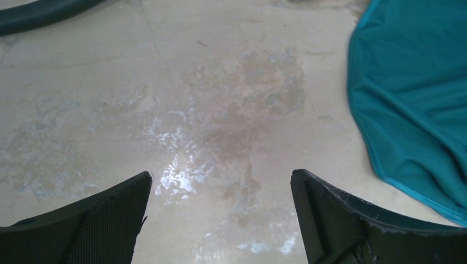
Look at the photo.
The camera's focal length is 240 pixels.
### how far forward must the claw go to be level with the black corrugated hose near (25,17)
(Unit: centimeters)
18.8 cm

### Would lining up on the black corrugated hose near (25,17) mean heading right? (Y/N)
N

